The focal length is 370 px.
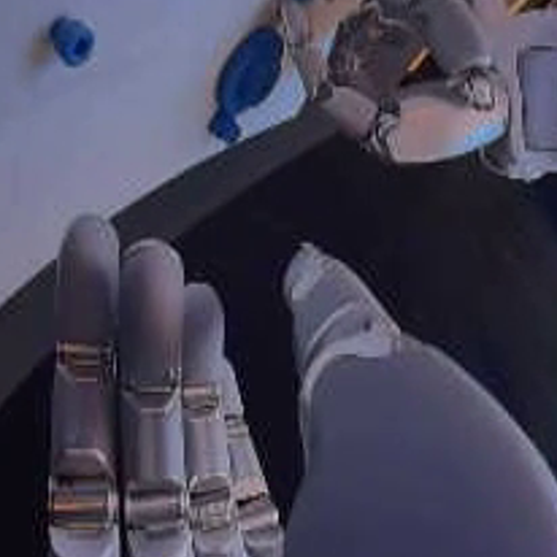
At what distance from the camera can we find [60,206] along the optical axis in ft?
0.666

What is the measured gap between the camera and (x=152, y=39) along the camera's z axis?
0.180m

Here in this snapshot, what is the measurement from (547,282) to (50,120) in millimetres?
2527

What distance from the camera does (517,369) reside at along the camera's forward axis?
1401 millimetres

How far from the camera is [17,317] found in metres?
0.222

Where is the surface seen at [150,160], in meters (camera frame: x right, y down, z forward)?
(-0.092, -0.071, 0.261)

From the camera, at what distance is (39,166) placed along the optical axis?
168 millimetres

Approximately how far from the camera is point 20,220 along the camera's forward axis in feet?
0.581

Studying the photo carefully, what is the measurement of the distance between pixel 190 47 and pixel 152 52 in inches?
1.20

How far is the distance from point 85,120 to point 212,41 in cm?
9.0

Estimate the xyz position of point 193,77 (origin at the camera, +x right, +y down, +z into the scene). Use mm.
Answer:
(-57, -109, 236)

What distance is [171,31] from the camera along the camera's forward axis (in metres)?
0.187

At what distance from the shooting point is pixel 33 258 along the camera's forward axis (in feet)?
0.680

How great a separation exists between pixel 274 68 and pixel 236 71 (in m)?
0.038

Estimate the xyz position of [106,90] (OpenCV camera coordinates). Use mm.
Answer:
(-88, -82, 178)

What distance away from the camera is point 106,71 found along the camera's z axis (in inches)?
6.67
